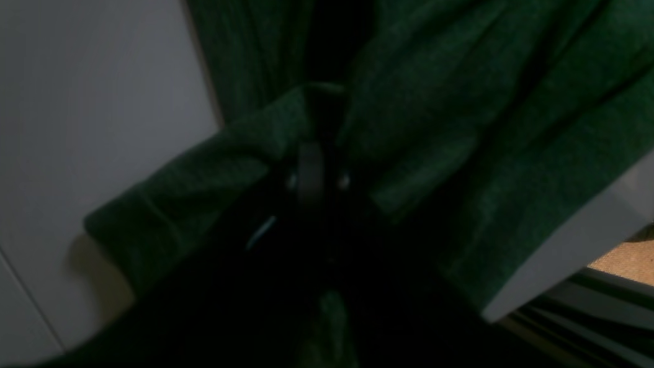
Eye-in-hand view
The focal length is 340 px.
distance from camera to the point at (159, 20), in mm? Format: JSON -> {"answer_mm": 95}
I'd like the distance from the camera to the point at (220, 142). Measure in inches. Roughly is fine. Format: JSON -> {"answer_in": 4}
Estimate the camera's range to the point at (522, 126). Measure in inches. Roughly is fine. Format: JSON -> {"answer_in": 4}
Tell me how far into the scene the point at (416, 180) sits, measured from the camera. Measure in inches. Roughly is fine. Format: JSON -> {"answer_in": 4}
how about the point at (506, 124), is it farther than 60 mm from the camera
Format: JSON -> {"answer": true}
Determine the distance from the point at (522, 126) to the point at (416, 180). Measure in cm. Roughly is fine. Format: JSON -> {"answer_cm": 4}
